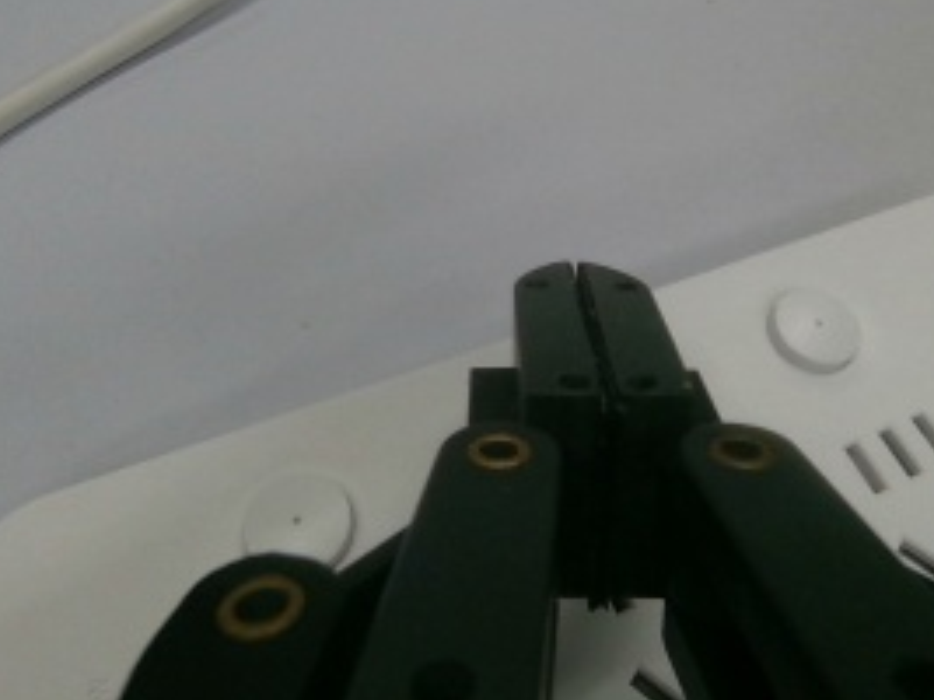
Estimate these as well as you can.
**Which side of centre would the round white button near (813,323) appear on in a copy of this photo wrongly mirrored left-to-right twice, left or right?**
Right.

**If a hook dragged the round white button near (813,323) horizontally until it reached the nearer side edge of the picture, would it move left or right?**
Right.

